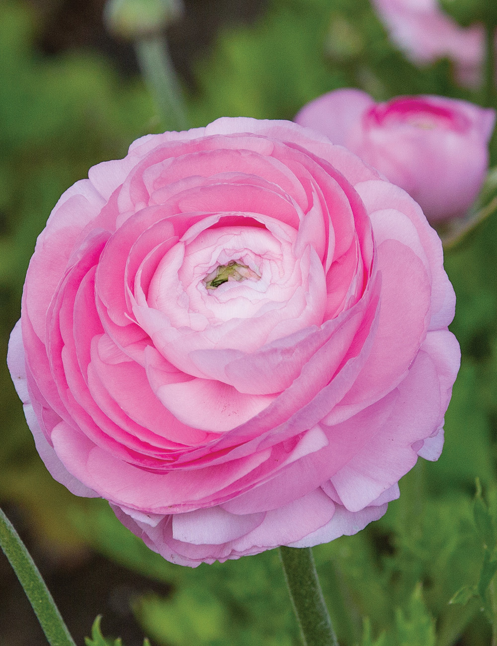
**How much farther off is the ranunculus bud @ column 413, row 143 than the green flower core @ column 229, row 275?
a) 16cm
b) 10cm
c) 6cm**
b)

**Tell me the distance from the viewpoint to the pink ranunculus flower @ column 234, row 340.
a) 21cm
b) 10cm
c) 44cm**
a)

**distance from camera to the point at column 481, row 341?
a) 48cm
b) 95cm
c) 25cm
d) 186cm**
a)

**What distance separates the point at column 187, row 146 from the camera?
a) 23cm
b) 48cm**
a)

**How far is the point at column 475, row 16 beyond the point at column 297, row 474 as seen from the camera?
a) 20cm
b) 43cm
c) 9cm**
a)

